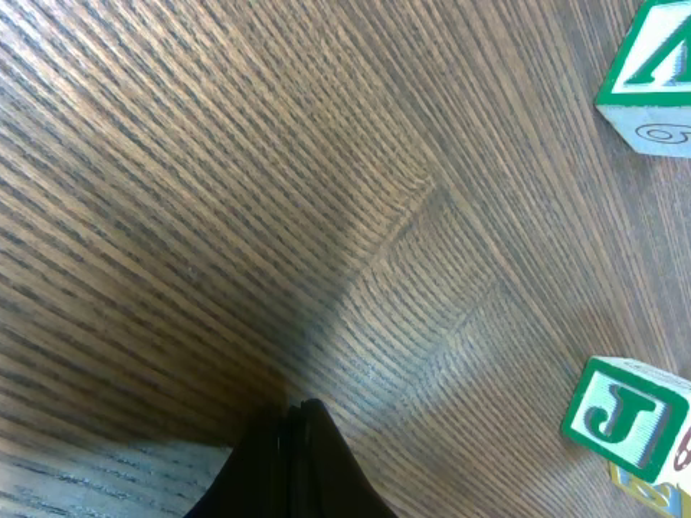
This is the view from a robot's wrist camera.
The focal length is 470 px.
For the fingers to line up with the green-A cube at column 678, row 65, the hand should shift 9.1 cm to the right.
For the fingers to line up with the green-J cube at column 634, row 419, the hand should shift 10.8 cm to the right.
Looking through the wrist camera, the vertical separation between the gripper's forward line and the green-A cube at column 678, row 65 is 6.6 cm up.
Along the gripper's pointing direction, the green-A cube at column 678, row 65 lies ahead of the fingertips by 4.6 cm.
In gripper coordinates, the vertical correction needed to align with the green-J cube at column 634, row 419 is 3.7 cm down.
